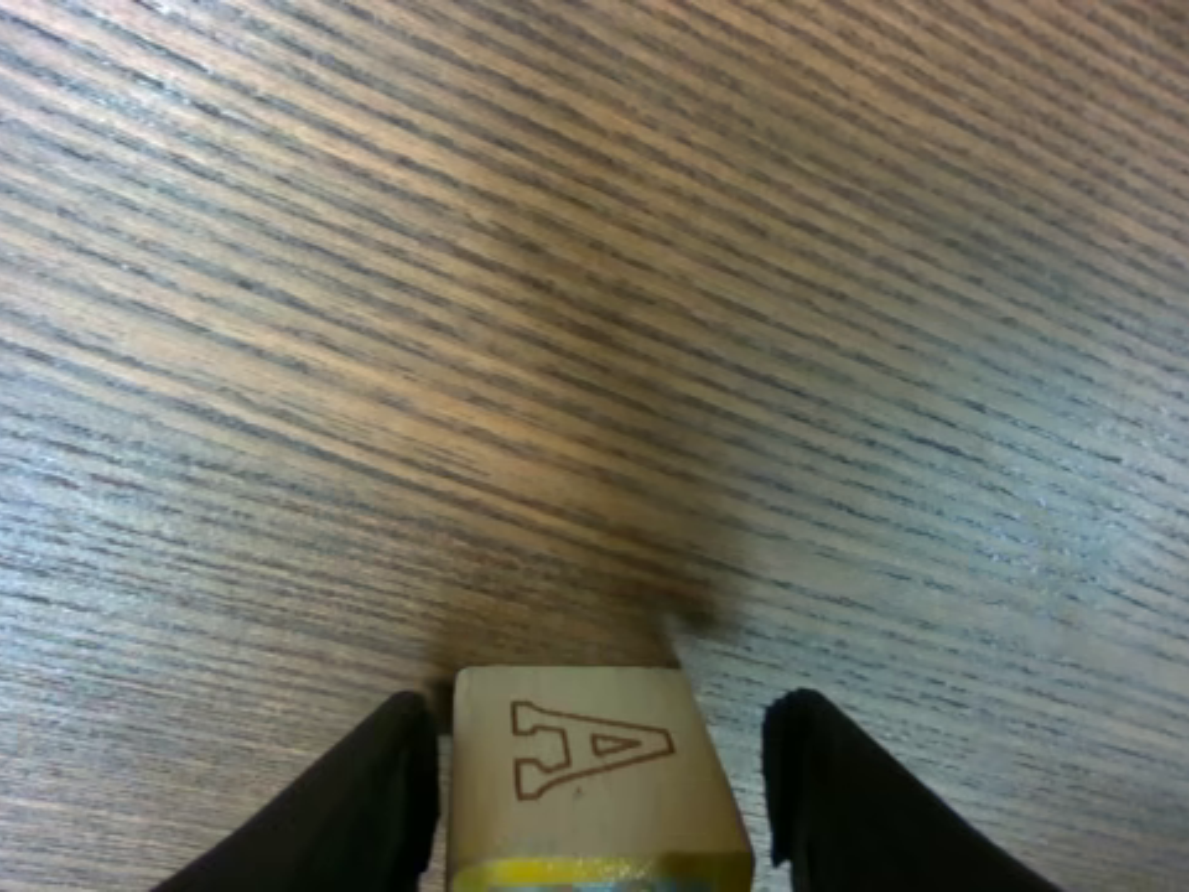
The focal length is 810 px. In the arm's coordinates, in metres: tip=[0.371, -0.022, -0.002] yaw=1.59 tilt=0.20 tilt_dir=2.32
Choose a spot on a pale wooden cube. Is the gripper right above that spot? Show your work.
Pale wooden cube: pixel (593, 794)
Spot straight below the gripper: (605, 732)
Error right in the picture ≈ -0.003 m
Error up in the picture ≈ 0.003 m
Picture right, in the arm's axes = (cos(yaw), sin(yaw)) = (cos(1.59), sin(1.59)) = (-0.019, 1.000)
Picture up, in the arm's axes = (-sin(yaw), cos(yaw)) = (-1.000, -0.019)
Move = error right * picture right + error up * picture up = -0.003 * (-0.019, 1.000) + 0.003 * (-1.000, -0.019) = (-0.003, -0.003) m
Target = tip + move = (0.371, -0.022) + (-0.003, -0.003) = (0.368, -0.025) m
Distance to move = sqrt((-0.003)^2 + (-0.003)^2) = 0.004 m
Lined up (within 0.02 m)? 0.004 < 0.02, so yes
